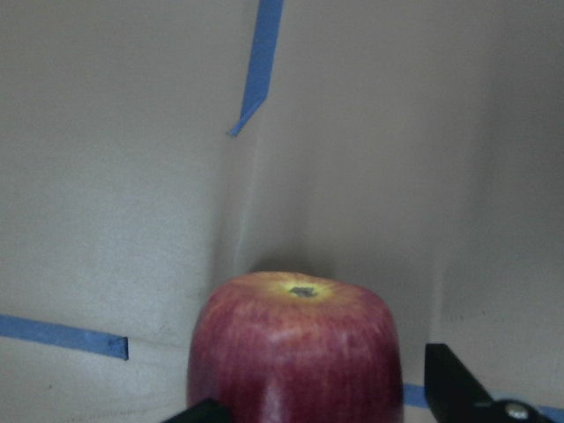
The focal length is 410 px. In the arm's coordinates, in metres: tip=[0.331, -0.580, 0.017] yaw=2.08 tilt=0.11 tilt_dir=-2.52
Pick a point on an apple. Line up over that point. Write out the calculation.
Apple: at (291, 347)
Going straight down, the gripper lands at: (313, 359)
Offset right in the image: about -0.008 m
Offset up in the image: about 0.015 m
Image right, in the arm's axes = (cos(yaw), sin(yaw)) = (cos(2.08), sin(2.08)) = (-0.487, 0.873)
Image up, in the arm's axes = (-sin(yaw), cos(yaw)) = (-0.873, -0.487)
Move = offset right * image right + offset up * image up = -0.008 * (-0.487, 0.873) + 0.015 * (-0.873, -0.487) = (-0.009, -0.014) m
Target = tip + move = (0.331, -0.580) + (-0.009, -0.014) = (0.322, -0.594) m
Length of the move = sqrt((-0.009)^2 + (-0.014)^2) = 0.017 m
Already lined up (within 0.02 m)? 0.017 < 0.02, so yes
